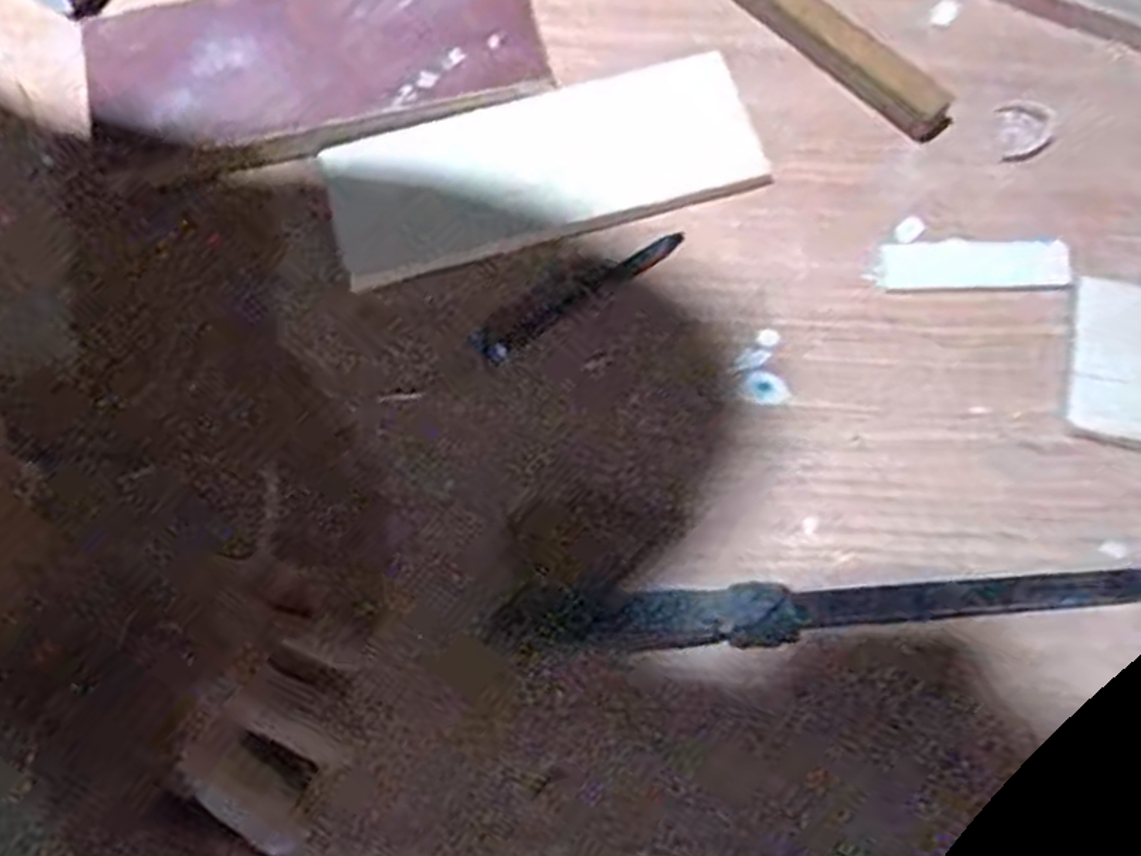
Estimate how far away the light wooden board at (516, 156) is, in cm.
44.9
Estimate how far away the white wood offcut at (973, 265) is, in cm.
42.9
